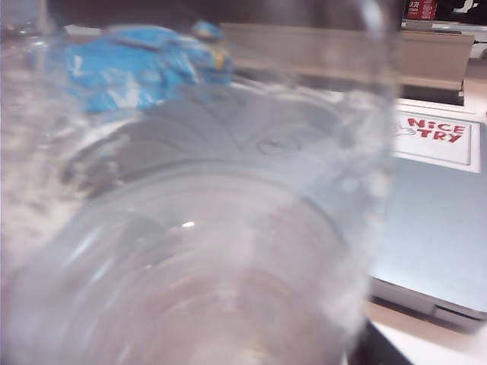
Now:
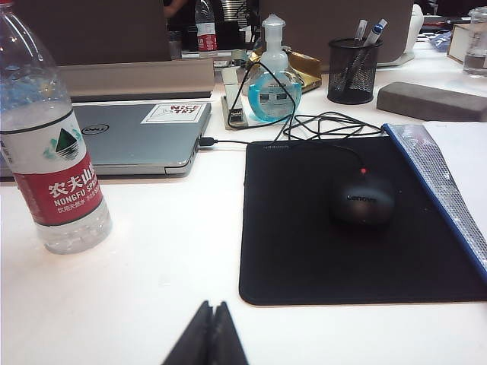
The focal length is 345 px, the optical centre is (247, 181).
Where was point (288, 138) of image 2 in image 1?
out of view
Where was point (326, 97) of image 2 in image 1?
out of view
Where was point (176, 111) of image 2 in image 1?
[422, 132]
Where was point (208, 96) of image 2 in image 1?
[459, 101]
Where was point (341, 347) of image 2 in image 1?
out of view
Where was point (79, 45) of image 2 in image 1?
out of view
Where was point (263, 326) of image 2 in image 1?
out of view
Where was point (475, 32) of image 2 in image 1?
out of view
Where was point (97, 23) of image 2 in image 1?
out of view
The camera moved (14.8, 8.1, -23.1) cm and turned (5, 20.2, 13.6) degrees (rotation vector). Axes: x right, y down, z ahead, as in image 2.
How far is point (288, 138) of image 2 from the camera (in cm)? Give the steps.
Match in image 1: out of view, so can't triangulate
Depth by eye ≈ 52.1 cm
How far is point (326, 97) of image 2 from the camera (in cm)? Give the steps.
Match in image 1: out of view, so can't triangulate
Depth by eye ≈ 66.4 cm
